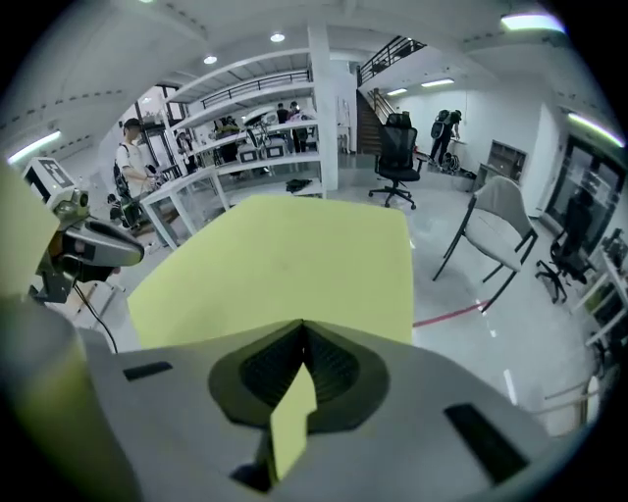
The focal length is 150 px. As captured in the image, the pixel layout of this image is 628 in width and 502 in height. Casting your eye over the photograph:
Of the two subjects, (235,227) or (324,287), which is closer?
(324,287)

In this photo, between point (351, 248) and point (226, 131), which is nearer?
point (351, 248)

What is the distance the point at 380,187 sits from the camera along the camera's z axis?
2204 mm

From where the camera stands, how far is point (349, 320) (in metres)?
0.208

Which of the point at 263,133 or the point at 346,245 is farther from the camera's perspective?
the point at 263,133

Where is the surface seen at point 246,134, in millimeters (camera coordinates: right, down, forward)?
(-670, -1340, 1371)

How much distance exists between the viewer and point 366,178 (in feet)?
7.518

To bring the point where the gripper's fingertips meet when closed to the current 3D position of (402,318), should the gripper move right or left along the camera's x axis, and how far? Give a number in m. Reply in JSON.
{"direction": "right", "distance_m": 0.157}

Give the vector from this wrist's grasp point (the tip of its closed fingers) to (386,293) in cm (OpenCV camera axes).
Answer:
(14.4, 1.9, 12.2)

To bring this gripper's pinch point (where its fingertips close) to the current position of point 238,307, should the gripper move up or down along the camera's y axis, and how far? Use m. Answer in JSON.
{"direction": "down", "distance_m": 0.048}

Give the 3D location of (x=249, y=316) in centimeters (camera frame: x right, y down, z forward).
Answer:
(-9.4, 11.0, 23.1)

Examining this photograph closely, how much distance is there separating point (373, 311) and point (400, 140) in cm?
232.5

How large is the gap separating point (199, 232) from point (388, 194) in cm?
239.6

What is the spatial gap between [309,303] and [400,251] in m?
0.225

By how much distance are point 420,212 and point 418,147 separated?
465.1 centimetres

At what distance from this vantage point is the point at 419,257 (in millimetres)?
1087

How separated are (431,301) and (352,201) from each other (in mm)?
1541

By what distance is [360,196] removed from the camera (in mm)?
2015

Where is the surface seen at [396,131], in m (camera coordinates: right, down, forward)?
(1.202, -1.575, 1.443)

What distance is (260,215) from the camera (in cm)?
47.9

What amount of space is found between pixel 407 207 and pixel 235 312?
2.191 metres

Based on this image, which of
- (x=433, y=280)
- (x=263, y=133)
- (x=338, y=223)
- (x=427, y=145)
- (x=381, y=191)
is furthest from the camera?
(x=427, y=145)

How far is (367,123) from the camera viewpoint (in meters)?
3.465

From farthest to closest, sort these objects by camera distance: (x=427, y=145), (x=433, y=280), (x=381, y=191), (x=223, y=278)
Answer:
(x=427, y=145) > (x=381, y=191) > (x=433, y=280) > (x=223, y=278)

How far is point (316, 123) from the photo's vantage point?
4.421 ft

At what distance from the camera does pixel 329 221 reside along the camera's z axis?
1.327ft

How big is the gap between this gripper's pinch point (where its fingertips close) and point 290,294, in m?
0.150
